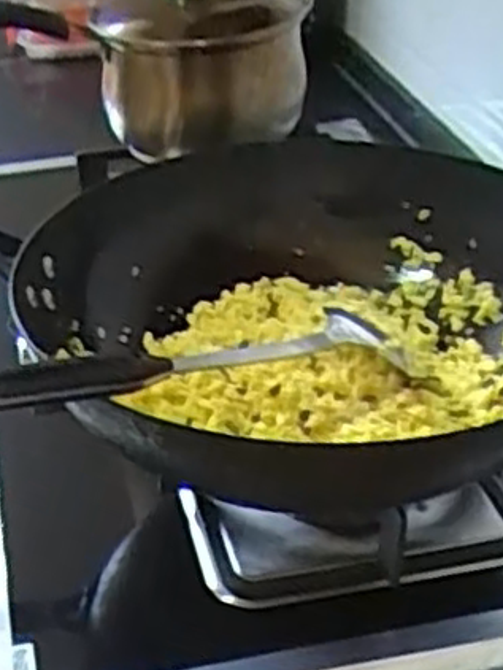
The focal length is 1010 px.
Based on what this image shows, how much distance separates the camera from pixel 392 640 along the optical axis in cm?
55.9

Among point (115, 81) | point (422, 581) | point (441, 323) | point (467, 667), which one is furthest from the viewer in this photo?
point (115, 81)

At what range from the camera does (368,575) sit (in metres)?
0.589

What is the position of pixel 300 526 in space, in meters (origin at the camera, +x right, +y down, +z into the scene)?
(0.031, 0.120, 0.628)

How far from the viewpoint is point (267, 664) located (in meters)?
0.539

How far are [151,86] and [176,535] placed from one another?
0.382 metres

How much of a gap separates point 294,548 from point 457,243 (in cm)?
23.9

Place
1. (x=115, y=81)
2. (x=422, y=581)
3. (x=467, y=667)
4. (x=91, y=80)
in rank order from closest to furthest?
(x=467, y=667)
(x=422, y=581)
(x=115, y=81)
(x=91, y=80)

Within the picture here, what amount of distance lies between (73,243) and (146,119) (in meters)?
0.268

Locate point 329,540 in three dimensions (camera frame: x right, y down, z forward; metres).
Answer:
(0.049, 0.128, 0.626)

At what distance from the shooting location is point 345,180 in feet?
2.411

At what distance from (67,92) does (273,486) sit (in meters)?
0.979

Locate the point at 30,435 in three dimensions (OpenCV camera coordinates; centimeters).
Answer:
(-16.5, 7.5, 74.6)

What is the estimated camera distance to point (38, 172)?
1.115 meters

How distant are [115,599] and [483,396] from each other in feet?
1.063

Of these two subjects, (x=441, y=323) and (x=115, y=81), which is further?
(x=115, y=81)

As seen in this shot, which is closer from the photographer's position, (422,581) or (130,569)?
(422,581)

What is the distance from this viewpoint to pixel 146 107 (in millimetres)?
894

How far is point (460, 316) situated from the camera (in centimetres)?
69.1

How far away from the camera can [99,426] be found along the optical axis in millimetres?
502

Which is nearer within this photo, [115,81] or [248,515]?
[248,515]

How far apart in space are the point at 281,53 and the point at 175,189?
7.76 inches

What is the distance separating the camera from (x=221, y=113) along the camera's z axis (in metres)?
0.913
